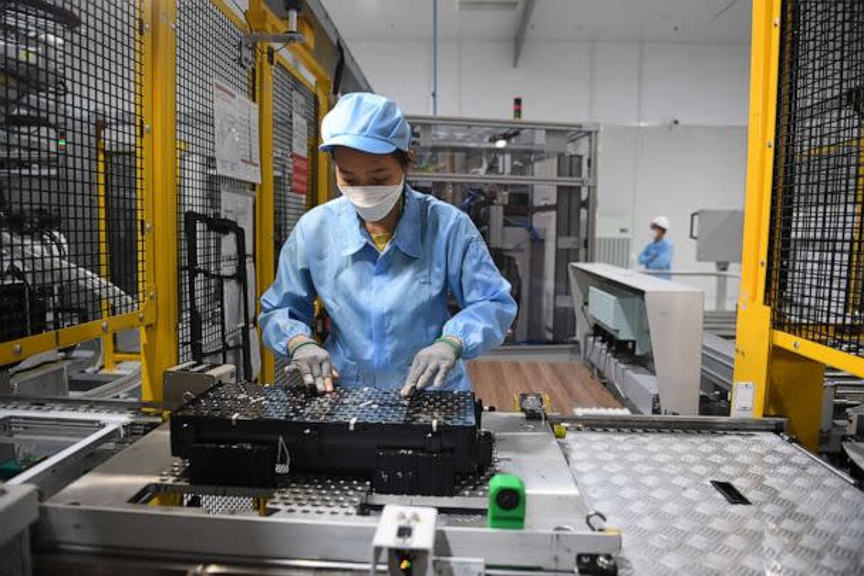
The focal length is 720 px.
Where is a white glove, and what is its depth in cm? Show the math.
Position in the image: (431, 367)
Edges: (401, 394), (455, 343)
Size in the image = sqrt((455 - 401)**2 + (394 - 343)**2) = 74 px
True size ~ 17.3 cm
Distance from the camera = focal length * true size / size in the image = 720 * 17.3 / 74 = 168.3 cm
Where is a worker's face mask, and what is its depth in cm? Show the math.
Position in the image: (374, 199)
Edges: (350, 201), (398, 198)
Size in the image = sqrt((398 - 350)**2 + (201 - 198)**2) = 48 px
True size ~ 13.7 cm
Distance from the camera = focal length * true size / size in the image = 720 * 13.7 / 48 = 205.5 cm
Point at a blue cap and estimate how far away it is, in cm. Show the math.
Position in the image: (365, 124)
Edges: (321, 123), (409, 127)
Size in the image = sqrt((409 - 321)**2 + (127 - 123)**2) = 88 px
True size ~ 23.7 cm
Distance from the camera = focal length * true size / size in the image = 720 * 23.7 / 88 = 193.9 cm
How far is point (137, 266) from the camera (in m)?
1.928
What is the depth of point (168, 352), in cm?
201.1
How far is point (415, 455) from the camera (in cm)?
128.8
